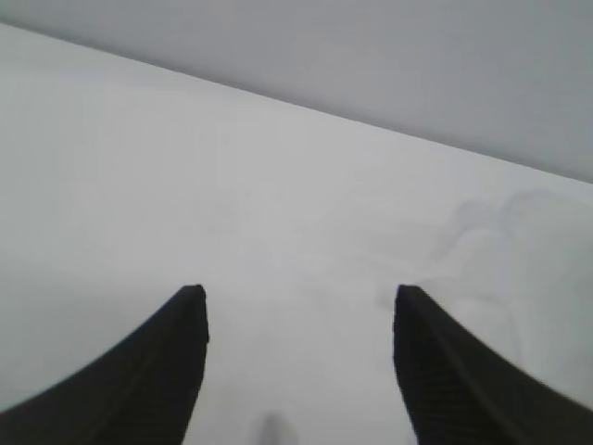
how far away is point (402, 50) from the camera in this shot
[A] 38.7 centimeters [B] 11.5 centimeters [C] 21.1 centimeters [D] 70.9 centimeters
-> [A] 38.7 centimeters
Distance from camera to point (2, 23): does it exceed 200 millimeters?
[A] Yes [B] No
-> [A] Yes
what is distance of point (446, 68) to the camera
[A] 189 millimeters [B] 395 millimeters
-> [B] 395 millimeters
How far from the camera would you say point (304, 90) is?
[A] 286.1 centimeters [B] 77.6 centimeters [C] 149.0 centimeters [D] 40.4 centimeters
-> [D] 40.4 centimeters
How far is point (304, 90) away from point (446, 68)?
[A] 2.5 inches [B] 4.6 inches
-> [B] 4.6 inches
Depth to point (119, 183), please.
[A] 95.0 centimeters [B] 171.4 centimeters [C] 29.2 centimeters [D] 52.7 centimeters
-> [C] 29.2 centimeters
